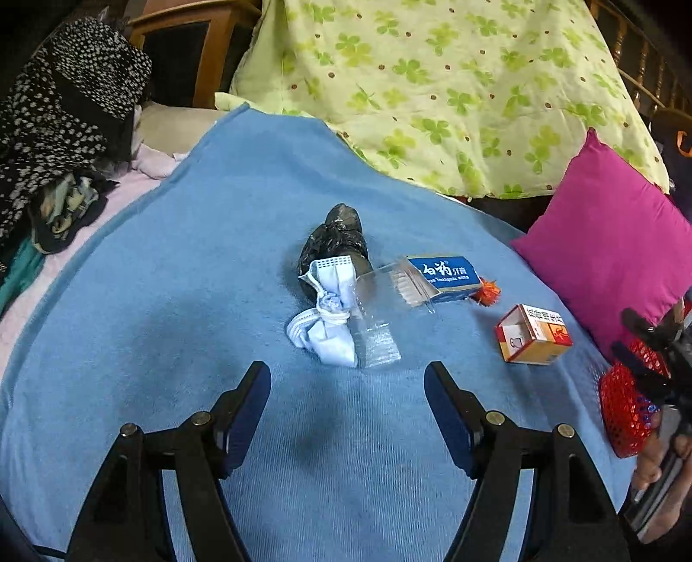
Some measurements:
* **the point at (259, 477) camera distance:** 13 cm
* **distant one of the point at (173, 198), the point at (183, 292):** The point at (173, 198)
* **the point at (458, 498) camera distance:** 14 cm
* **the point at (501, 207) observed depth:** 74 cm
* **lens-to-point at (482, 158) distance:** 72 cm
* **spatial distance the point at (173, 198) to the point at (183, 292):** 20 cm
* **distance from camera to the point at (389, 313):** 26 cm
